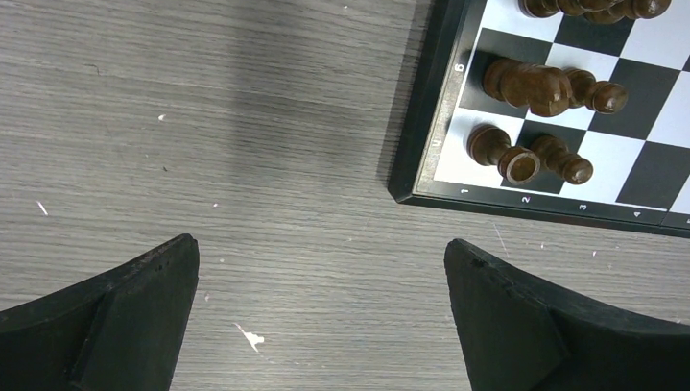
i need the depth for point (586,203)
It's 204mm away.
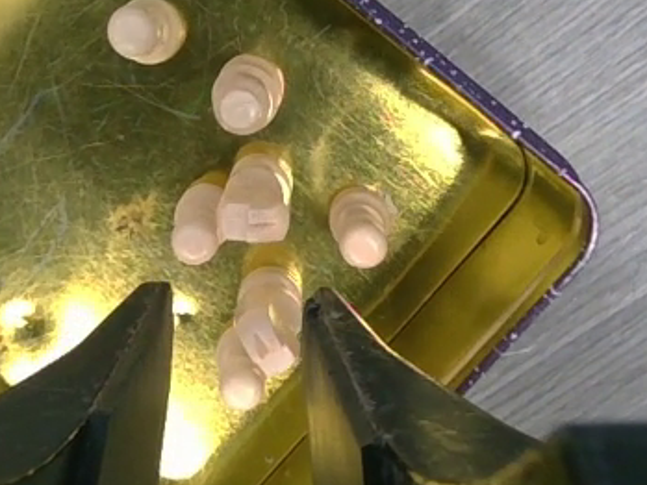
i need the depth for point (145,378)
It's 115mm away.
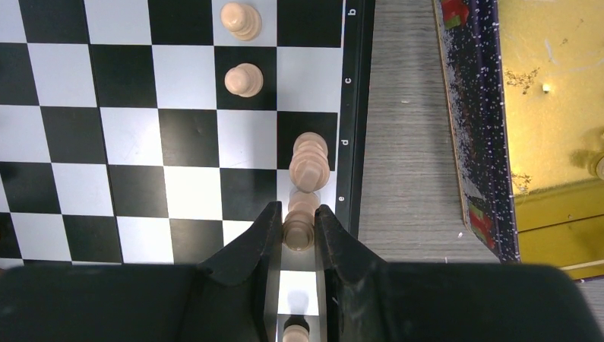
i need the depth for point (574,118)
It's 176mm away.
